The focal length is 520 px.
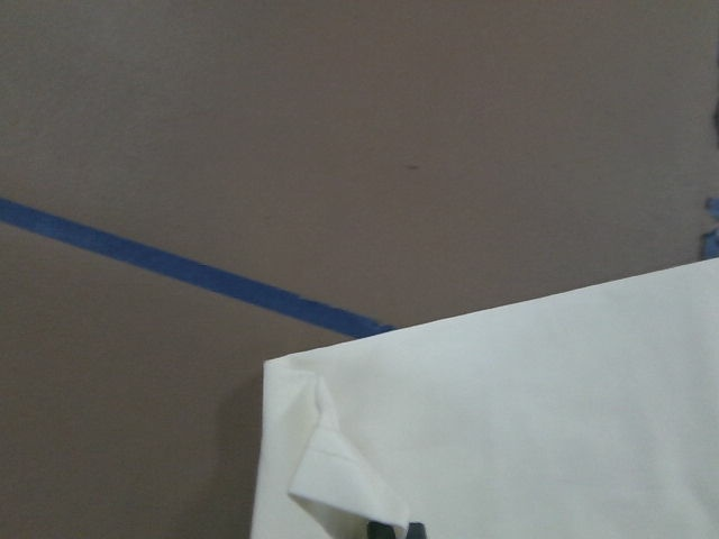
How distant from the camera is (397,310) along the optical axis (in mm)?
218

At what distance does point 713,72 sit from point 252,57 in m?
0.24

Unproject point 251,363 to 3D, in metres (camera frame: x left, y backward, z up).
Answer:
(0.043, -0.206, -0.036)

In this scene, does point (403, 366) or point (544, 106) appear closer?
point (403, 366)

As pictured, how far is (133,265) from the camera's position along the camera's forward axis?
218 mm

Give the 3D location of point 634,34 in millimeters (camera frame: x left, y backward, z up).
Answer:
(-150, -285, 131)

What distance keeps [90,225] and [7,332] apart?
0.05 metres

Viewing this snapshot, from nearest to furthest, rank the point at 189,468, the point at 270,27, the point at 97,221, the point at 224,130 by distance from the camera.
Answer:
the point at 189,468, the point at 97,221, the point at 224,130, the point at 270,27

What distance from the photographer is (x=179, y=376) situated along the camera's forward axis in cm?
20.3

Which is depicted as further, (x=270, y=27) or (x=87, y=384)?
(x=270, y=27)

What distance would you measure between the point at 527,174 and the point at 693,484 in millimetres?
145

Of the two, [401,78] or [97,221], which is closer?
[97,221]

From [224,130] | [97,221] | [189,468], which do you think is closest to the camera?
[189,468]

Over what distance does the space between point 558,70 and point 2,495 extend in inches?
12.14

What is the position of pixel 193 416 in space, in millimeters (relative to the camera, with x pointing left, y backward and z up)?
(63, -198, -54)

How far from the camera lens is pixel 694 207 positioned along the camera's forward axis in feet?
0.81

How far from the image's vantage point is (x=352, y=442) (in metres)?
0.19

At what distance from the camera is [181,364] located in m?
0.20

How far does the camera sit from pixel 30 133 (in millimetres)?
237

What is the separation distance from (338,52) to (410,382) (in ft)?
0.56

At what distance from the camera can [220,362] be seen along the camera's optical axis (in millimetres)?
205

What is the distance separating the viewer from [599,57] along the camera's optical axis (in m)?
0.28

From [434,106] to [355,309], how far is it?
113 mm
